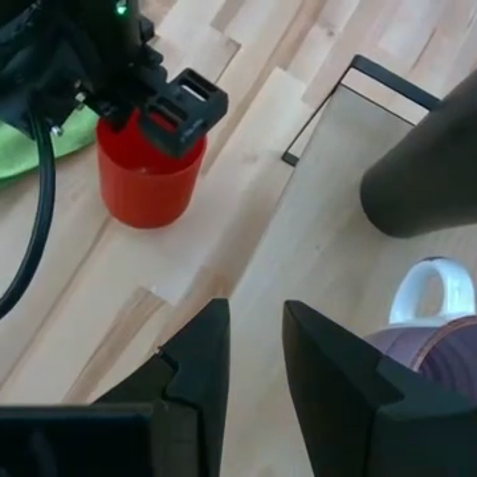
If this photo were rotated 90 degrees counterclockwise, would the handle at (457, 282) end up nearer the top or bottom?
top
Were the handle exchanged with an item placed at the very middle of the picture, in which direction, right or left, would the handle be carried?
left
